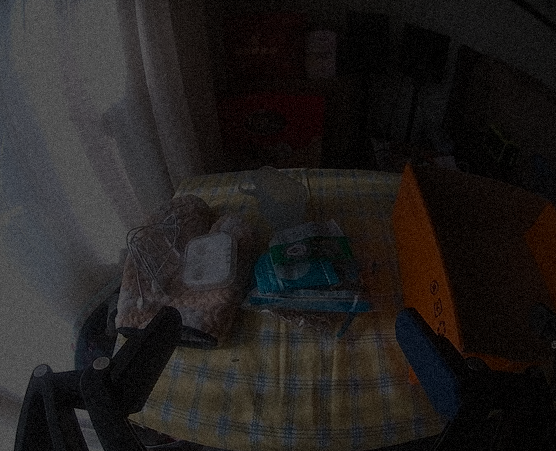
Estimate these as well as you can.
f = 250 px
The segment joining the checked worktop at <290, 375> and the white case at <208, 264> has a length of 5.4 inches.
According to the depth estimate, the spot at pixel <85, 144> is 13.0 inches from the camera.
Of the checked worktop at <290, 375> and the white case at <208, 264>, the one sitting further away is the white case.
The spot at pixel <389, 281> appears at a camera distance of 10.6 inches.
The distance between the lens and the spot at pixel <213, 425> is 6.6 inches.
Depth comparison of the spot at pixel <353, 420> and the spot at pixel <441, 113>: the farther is the spot at pixel <441, 113>.
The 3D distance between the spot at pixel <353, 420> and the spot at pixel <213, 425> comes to 4.8 inches.
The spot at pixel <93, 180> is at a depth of 14.9 inches.
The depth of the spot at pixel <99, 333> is 16.2 inches.
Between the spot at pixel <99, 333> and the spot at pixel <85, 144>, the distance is 15.0 inches.
